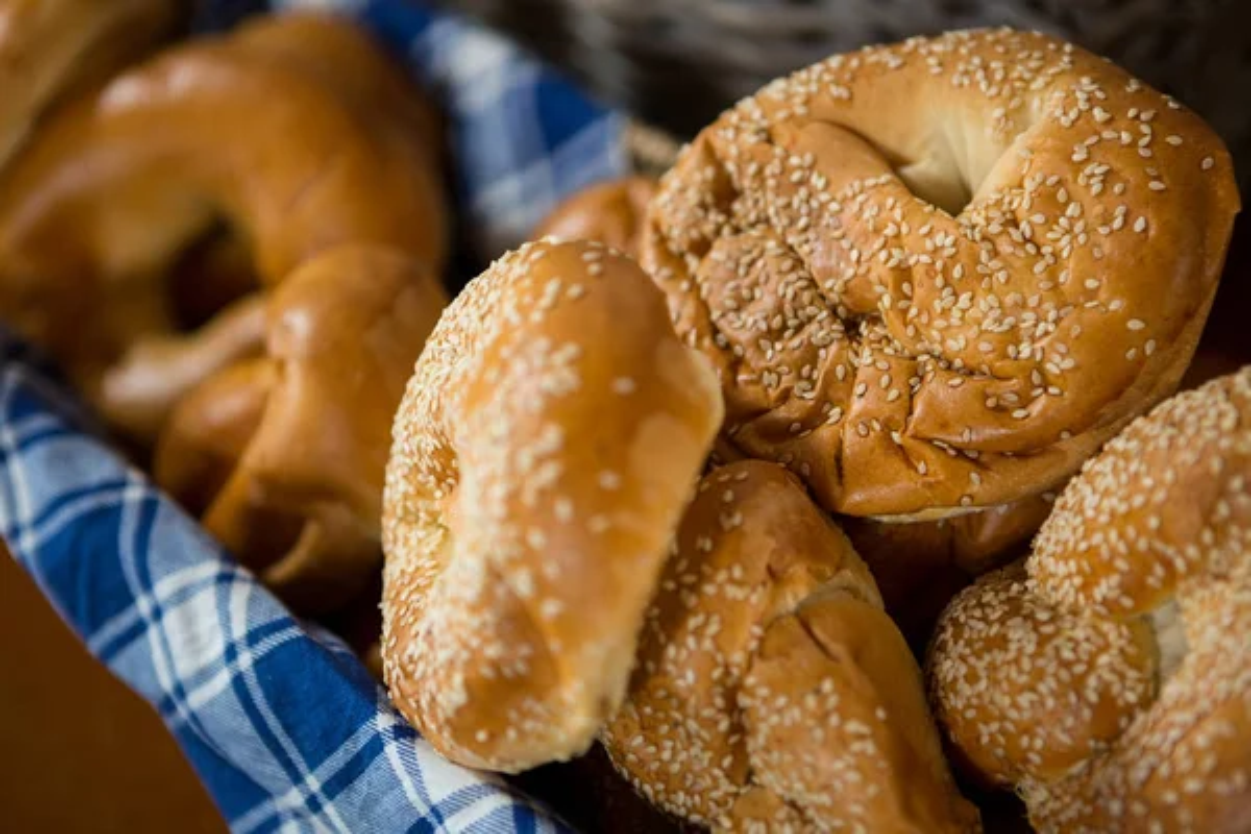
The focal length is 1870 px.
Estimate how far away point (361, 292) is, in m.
0.430
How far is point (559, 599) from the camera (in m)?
0.315
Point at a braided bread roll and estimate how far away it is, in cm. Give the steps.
Position in the image: (305, 426)
Opposite edges: (255, 568), (372, 251)
Span in pixels = √((372 - 255)² + (568 - 251)²) = 338 px
Actual span ≈ 7.8 cm
Depth = focal length · actual span / span in pixels = 1870 · 7.8 / 338 = 43.2 cm
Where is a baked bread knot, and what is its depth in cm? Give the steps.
Position in the image: (943, 263)
Opposite edges: (672, 313), (1235, 209)
Span in pixels = √((1235 - 672)² + (313 - 209)²) = 573 px
Actual span ≈ 10.8 cm
Depth = focal length · actual span / span in pixels = 1870 · 10.8 / 573 = 35.2 cm
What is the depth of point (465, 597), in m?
0.327
